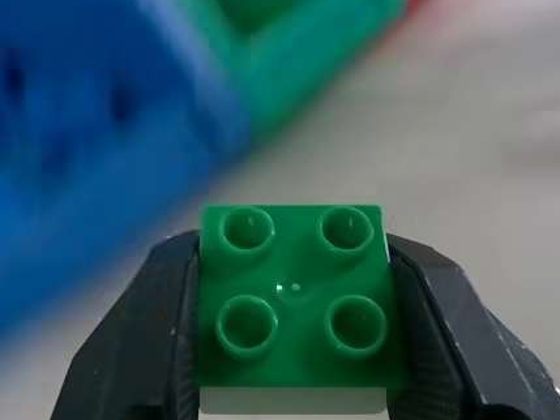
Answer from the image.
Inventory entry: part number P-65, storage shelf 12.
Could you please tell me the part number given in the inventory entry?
P-65
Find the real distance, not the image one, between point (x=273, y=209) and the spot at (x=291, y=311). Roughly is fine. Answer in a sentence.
It comes to 2 cm.
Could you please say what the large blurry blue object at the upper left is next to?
A blurry green object
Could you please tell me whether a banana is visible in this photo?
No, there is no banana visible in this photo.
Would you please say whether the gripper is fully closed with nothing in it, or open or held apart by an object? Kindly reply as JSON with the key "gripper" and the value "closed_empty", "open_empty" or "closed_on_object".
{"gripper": "closed_on_object"}
